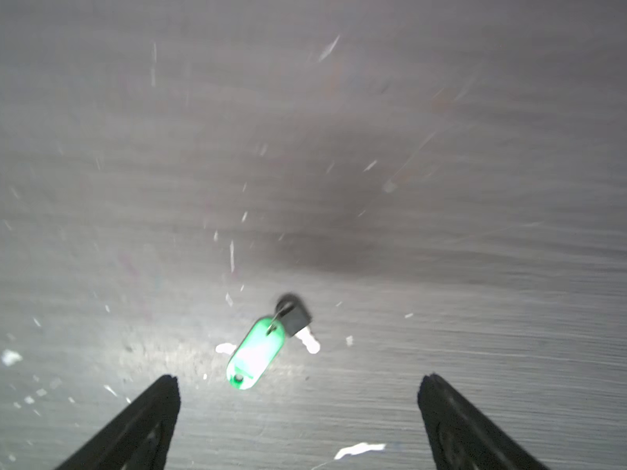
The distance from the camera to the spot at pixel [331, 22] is 17 centimeters.
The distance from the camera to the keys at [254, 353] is 16 centimeters.
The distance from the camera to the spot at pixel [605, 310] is 19 centimeters.
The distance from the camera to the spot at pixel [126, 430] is 7 centimeters.
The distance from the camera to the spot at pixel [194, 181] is 16 centimeters.
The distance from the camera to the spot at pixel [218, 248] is 17 centimeters.
